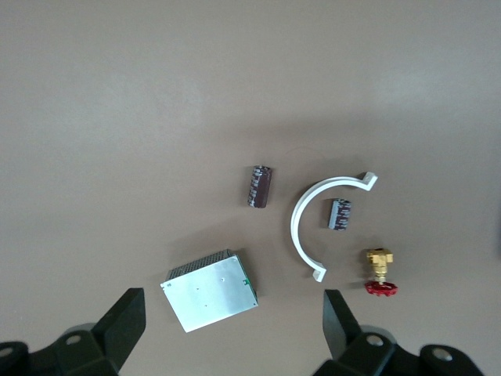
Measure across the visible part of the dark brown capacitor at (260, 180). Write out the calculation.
Real size ≈ 6.4 cm
Opposite edges: (256, 207), (263, 166)
Size in pixels = √((263 - 256)² + (207 - 166)²) = 42 px
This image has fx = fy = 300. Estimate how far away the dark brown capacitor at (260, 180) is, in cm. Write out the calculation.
Distance = focal length · real size / size in pixels = 300 · 6.4 / 42 = 45.7 cm
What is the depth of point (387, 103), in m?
0.474
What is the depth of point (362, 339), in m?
0.106
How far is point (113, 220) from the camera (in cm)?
48.7
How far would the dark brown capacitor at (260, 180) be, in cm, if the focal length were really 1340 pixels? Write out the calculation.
Distance = focal length · real size / size in pixels = 1340 · 6.4 / 42 = 204.2 cm
